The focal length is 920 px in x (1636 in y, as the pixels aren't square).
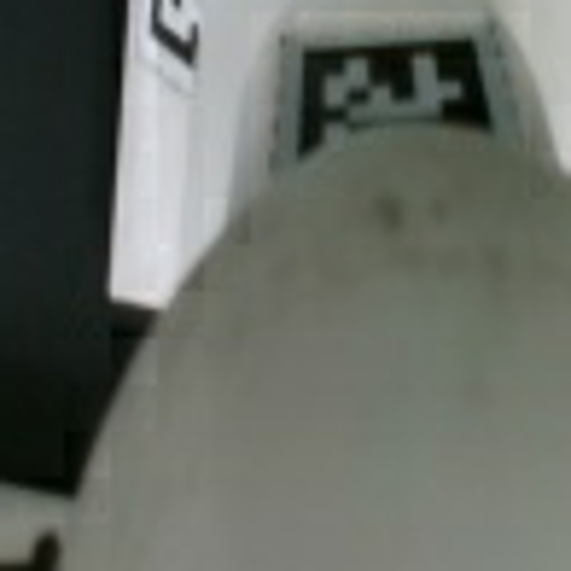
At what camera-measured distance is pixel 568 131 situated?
0.125m

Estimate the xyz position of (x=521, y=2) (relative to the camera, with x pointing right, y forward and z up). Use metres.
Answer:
(0.032, 0.121, 0.021)

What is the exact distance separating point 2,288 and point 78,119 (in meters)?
0.027

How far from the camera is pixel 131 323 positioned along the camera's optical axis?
0.660 ft

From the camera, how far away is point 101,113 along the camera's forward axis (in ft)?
0.623

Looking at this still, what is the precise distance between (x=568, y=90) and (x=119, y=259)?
98mm

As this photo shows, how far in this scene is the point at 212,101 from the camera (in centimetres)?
12.4

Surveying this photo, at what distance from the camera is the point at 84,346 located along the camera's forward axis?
0.202 metres

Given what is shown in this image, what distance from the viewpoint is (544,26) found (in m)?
0.121

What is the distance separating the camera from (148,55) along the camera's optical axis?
0.577ft

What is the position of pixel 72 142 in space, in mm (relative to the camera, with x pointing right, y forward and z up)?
(-43, 191, 17)

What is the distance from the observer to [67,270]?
7.80 inches

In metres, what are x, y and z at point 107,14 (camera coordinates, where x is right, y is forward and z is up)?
(-0.035, 0.185, 0.031)

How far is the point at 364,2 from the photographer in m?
0.114
